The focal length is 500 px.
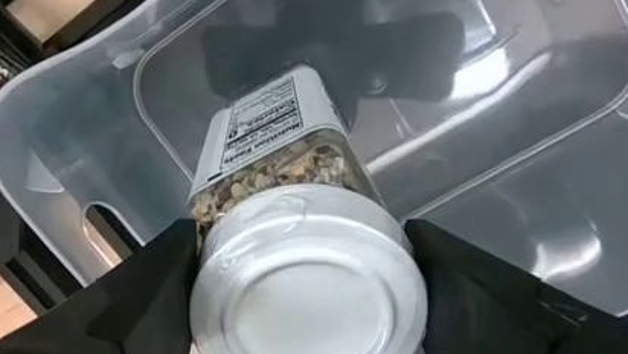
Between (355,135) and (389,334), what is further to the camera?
(355,135)

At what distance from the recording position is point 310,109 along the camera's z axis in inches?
4.95

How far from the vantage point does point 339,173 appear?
101mm

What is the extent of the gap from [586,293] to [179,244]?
0.209m

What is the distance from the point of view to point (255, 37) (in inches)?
7.40

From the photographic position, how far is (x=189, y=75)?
7.60 inches

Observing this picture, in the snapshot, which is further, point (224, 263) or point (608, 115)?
point (608, 115)

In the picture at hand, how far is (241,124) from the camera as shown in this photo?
0.445ft

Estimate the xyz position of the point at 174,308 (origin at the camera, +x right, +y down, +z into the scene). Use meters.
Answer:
(-0.024, 0.022, 0.082)

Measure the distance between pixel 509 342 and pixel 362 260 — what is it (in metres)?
0.025

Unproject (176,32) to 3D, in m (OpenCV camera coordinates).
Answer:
(-0.054, -0.056, 0.185)

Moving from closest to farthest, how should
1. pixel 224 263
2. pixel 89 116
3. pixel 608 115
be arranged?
1. pixel 224 263
2. pixel 89 116
3. pixel 608 115

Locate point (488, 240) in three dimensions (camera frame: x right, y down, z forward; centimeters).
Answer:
(7.5, 2.7, 22.5)

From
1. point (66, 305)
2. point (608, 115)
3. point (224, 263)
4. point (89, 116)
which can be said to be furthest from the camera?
point (608, 115)

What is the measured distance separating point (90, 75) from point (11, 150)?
4.7cm

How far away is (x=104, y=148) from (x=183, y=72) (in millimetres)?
43

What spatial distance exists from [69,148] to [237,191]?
0.088 meters

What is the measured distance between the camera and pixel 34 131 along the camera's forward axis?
14.1 centimetres

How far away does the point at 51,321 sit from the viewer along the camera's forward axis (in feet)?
0.198

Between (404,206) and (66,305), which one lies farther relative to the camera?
(404,206)

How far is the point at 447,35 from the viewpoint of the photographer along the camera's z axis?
190 millimetres

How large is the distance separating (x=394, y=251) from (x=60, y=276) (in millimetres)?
183

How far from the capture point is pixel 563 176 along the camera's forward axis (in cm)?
21.4
